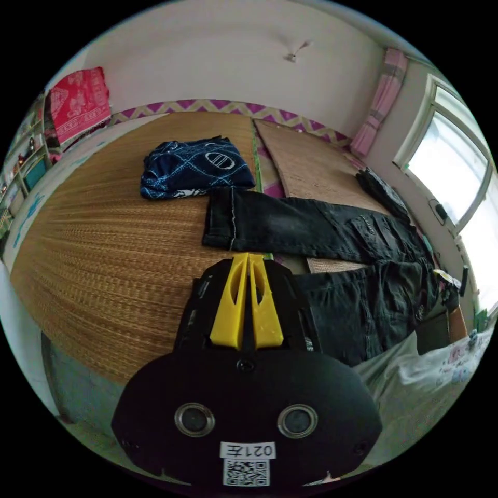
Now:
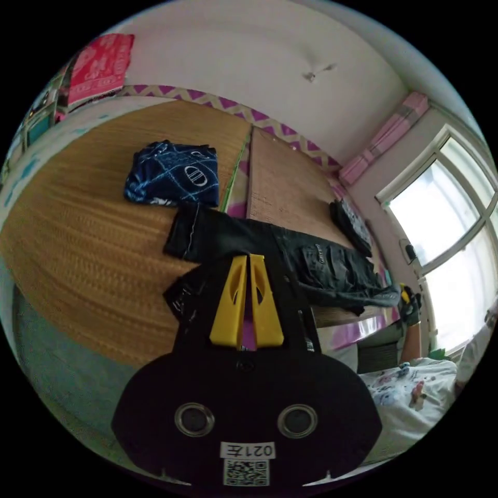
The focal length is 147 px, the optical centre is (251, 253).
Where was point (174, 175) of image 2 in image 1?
[195, 164]
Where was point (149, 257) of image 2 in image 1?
[186, 254]
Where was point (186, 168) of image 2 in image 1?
[207, 154]
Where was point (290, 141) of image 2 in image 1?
[293, 125]
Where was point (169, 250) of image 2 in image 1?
[210, 242]
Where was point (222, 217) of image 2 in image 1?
[262, 198]
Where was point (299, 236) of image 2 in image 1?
[343, 208]
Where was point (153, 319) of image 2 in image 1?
hidden
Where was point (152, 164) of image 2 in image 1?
[167, 159]
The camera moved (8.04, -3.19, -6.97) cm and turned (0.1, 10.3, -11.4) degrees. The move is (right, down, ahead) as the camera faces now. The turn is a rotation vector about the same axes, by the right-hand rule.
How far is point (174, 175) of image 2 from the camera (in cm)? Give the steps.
Same point in image 1: (195, 164)
Lens distortion: too large to triangulate
Estimated depth ≈ 38.6 cm
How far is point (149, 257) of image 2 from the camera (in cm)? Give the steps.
Same point in image 1: (186, 254)
Lens distortion: too large to triangulate
Estimated depth ≈ 29.4 cm
